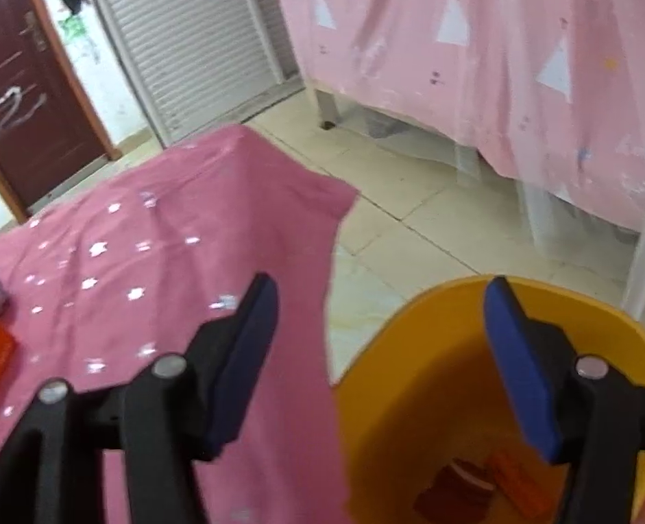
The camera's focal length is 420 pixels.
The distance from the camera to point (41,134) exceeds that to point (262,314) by 2.1 m.
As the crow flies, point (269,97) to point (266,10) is 0.5 m.
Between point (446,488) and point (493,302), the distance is 0.4 m.
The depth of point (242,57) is 2.1 m.
